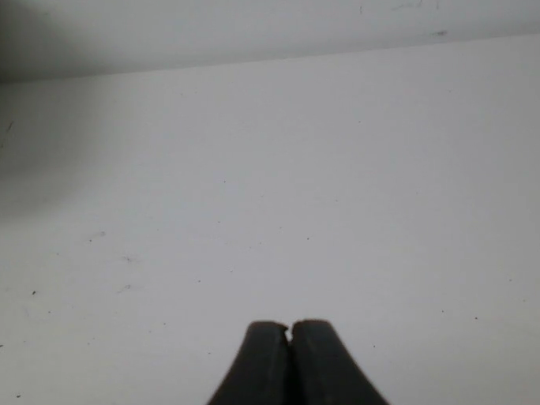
Hey, which is nearer the camera, the spot at x=473, y=227 or the spot at x=170, y=163? Answer in JSON.
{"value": "spot at x=473, y=227"}
The spot at x=448, y=127 or the spot at x=99, y=61, farther from camera? Answer in JSON.
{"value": "spot at x=99, y=61"}
How far away from the viewer does the spot at x=418, y=368 sit (m)? No need to be exact. Answer in JSON.
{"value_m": 0.32}
How far apart, point to point, are the spot at x=337, y=310 and the spot at x=99, y=61 (m)? No need to be exact. Answer in JSON.
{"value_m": 0.34}
Is the spot at x=17, y=176 less than 0.19 m out from the lens? Answer in JSON.
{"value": false}
I'm checking: the spot at x=337, y=310 further than 0.1 m from the camera? Answer in JSON.
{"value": true}
dist the spot at x=17, y=176 to the spot at x=473, y=227 (m)? No need to be exact. Answer in JSON.
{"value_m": 0.29}
